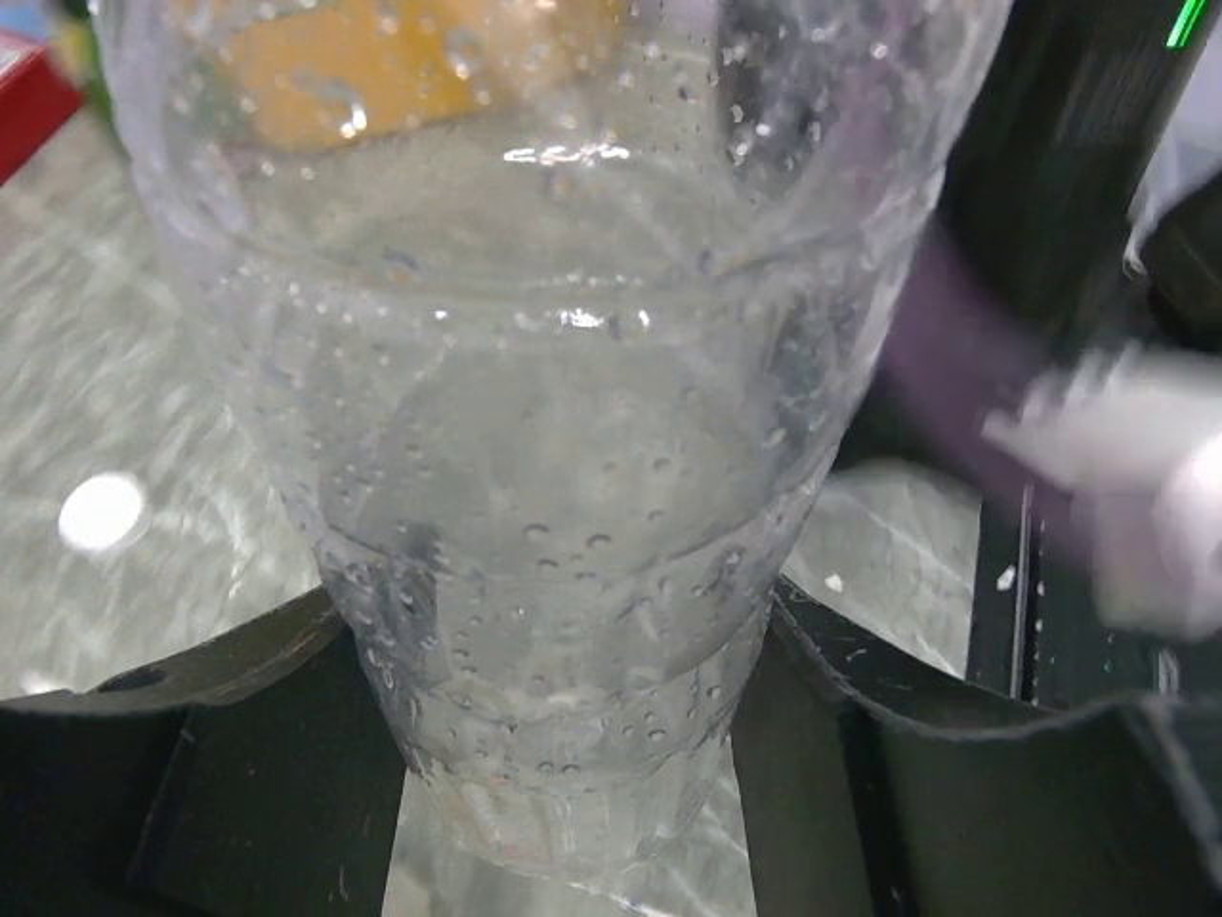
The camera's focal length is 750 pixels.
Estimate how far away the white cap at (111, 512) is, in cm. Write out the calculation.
Actual span ~ 4.5 cm
Opposite edges: (60, 512), (147, 512)
Apparent span = 147 - 60 = 87 px
Depth = focal length * actual span / apparent span = 750 * 4.5 / 87 = 38.8 cm
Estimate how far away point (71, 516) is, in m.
0.376
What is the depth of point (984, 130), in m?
0.182
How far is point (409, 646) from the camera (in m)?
0.089
